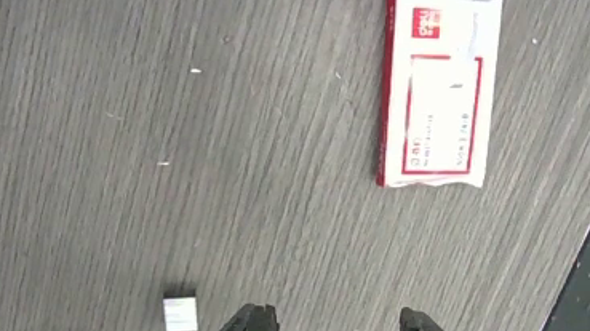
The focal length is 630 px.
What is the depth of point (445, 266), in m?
0.26
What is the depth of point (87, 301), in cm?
23.6
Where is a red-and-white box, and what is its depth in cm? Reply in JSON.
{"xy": [440, 35], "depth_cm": 21.5}
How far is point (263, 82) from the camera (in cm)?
22.1
